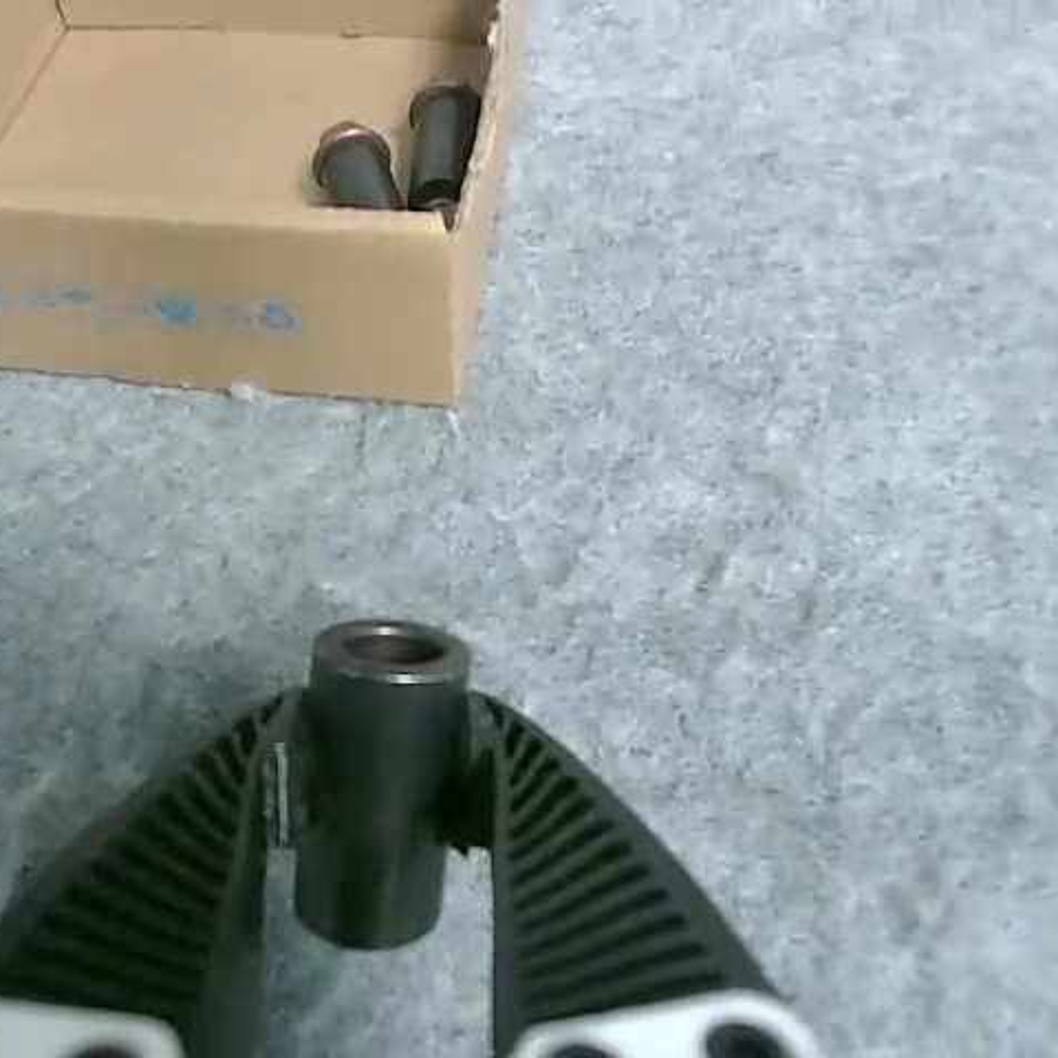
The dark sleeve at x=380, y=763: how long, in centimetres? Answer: 4.1 centimetres
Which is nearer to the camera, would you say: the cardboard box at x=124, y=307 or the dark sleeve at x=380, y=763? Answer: The dark sleeve
